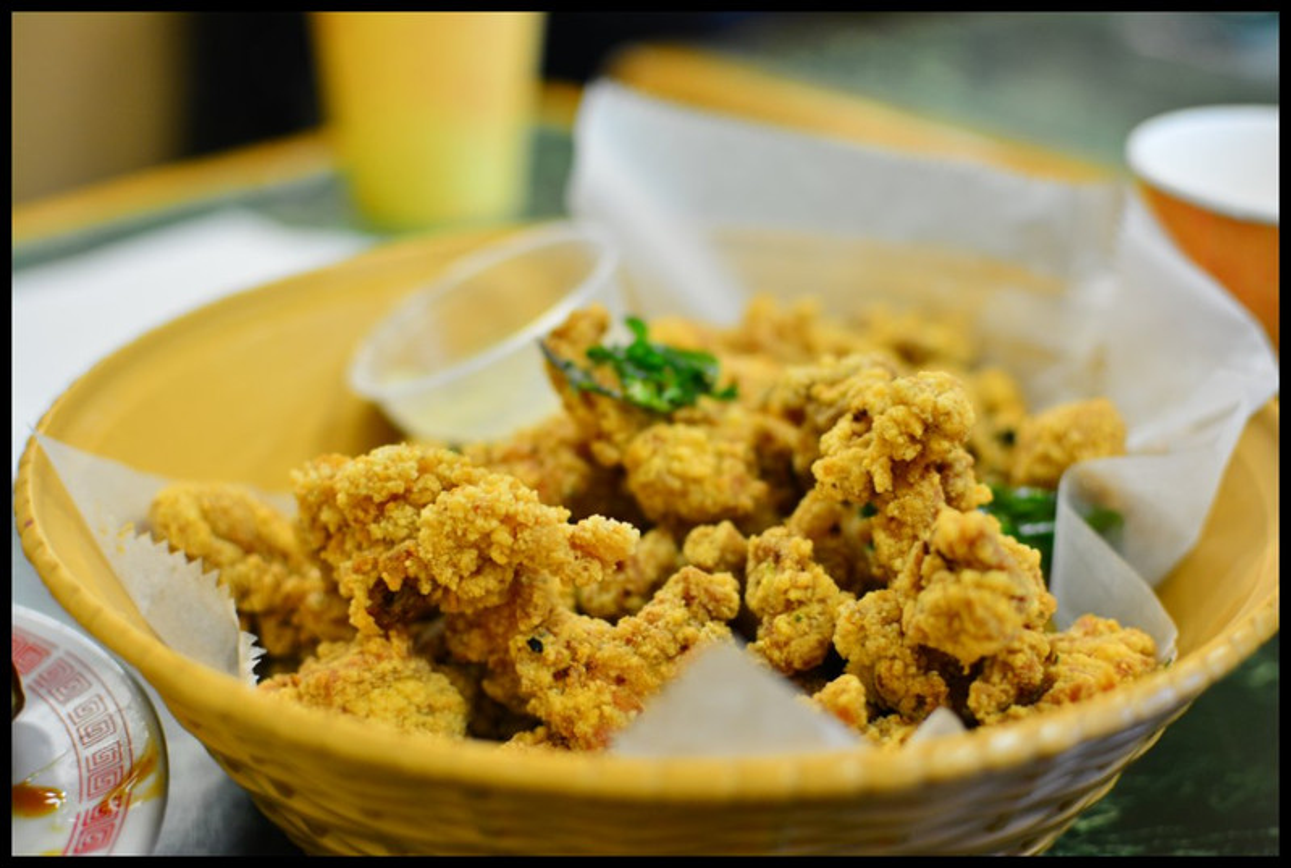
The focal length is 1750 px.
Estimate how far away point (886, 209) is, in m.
0.481
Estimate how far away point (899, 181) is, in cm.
47.5
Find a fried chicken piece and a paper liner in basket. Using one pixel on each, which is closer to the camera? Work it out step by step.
Fried chicken piece: pixel (443, 532), depth ≈ 30.2 cm
Paper liner in basket: pixel (957, 219), depth ≈ 47.2 cm
Comparison: 30.2 < 47.2
Closer: fried chicken piece
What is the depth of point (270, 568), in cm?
34.3
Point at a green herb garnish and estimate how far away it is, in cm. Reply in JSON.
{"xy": [648, 372], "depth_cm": 35.8}
